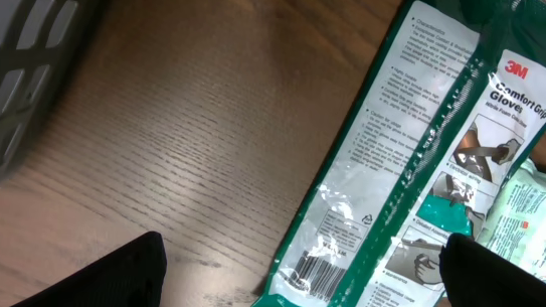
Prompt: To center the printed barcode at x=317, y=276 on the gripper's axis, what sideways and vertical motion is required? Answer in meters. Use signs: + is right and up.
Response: (+0.013, -0.136)

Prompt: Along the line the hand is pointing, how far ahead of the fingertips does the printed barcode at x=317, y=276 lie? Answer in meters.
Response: 0.107

